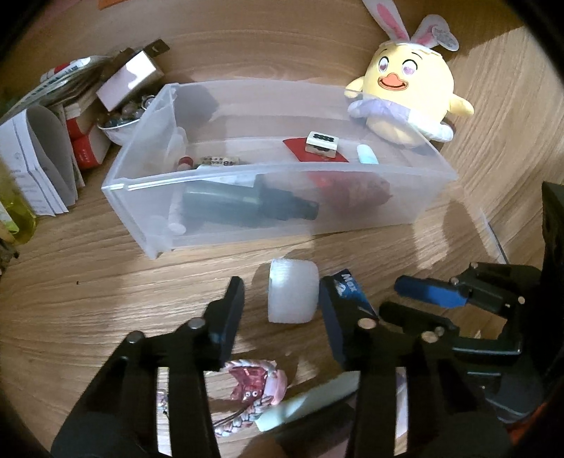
Operator: Report the depth value at the white block near 318,143. Reply in plain English.
Robot: 22 cm from the camera.
Operator: The white block near 318,143: how wide? Reply in plain English.
Robot: 3 cm, roughly.
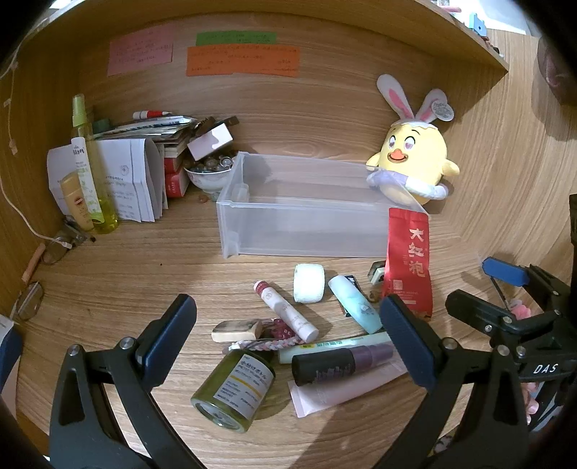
Operator: Report the depth value at the slim white tube near 277,303. Reply in plain English.
Robot: 19 cm from the camera.
Operator: The white tape roll: how wide? Reply in plain English.
Robot: 3 cm, roughly.
